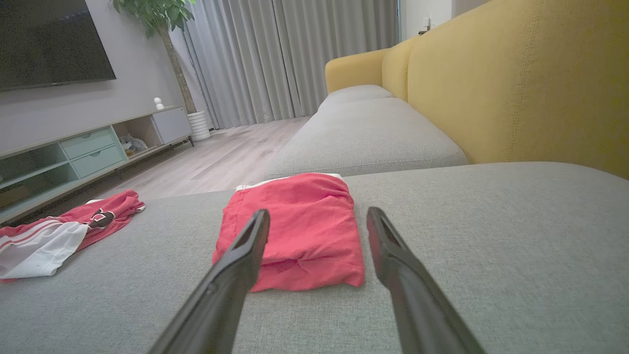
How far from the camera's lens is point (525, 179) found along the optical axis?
342 millimetres

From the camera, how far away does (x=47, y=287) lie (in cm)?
29.5

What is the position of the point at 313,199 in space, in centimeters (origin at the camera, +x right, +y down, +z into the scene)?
(-0.2, 0.3, 29.8)

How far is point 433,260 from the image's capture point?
0.23 m

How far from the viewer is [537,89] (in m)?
0.46

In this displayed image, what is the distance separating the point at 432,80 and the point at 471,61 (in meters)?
0.35

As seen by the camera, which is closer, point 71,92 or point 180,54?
point 71,92

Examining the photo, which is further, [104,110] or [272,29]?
[272,29]

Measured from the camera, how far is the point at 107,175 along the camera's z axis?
2296mm

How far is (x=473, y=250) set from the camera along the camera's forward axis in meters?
0.23

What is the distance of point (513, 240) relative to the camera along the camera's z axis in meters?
0.24

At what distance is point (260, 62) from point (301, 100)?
0.78 m

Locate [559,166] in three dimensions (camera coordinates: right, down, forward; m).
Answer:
(0.404, -0.049, 0.383)

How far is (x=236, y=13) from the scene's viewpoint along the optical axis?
320.2cm

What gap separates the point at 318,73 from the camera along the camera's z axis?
341.1 cm

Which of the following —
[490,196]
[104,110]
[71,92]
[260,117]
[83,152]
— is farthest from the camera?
[260,117]

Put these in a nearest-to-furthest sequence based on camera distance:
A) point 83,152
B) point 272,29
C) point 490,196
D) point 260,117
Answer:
point 490,196 → point 83,152 → point 272,29 → point 260,117

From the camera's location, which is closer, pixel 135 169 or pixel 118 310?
pixel 118 310

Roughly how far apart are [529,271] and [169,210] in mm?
520

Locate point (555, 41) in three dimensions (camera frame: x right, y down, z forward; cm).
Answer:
(44.0, -28.5, 41.5)

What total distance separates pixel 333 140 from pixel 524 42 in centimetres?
47.3

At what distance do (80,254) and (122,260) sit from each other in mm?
105

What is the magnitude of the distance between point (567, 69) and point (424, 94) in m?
0.71
